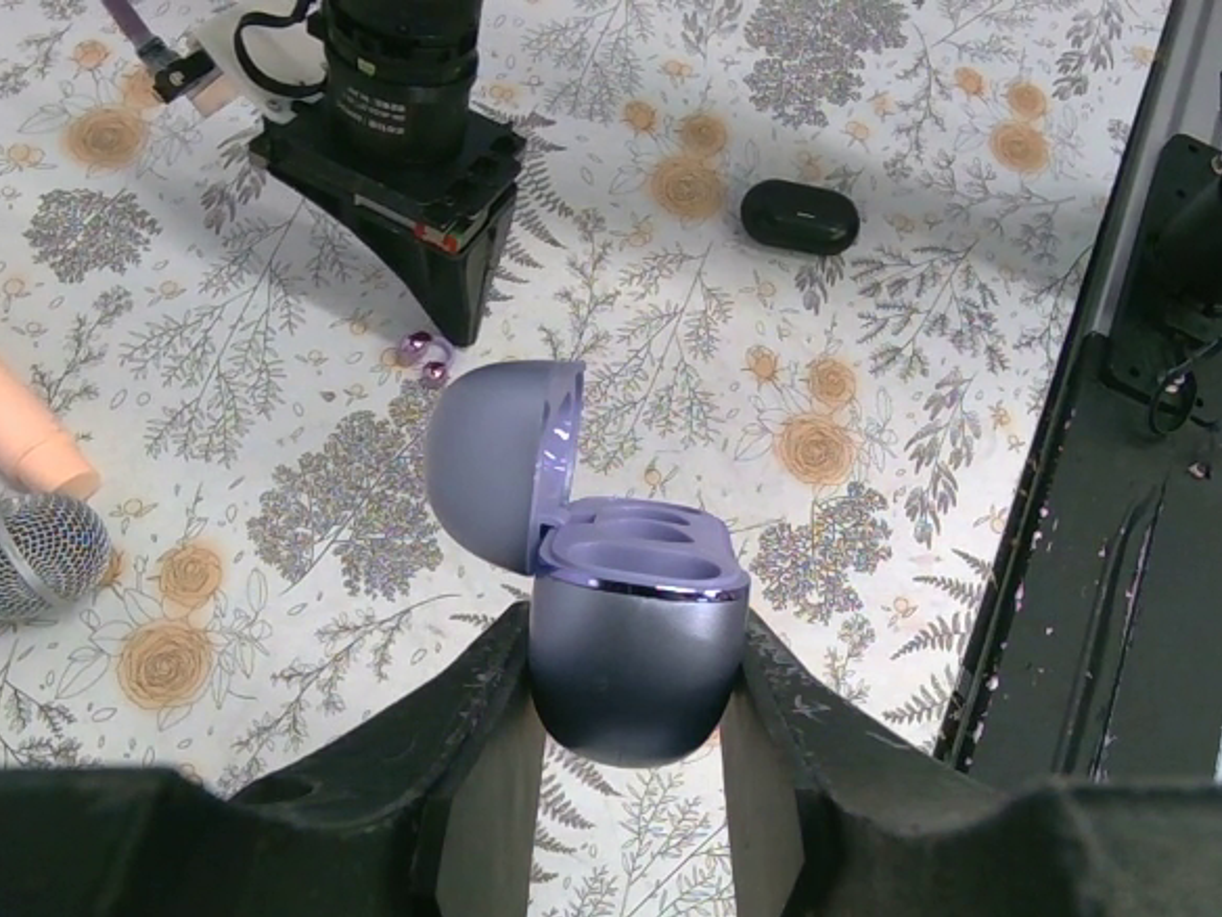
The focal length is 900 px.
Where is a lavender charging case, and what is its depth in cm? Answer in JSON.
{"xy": [630, 564], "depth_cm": 11.2}
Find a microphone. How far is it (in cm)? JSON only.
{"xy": [21, 566], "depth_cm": 35.5}
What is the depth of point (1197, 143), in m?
0.577
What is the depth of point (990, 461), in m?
0.485
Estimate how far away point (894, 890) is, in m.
0.051
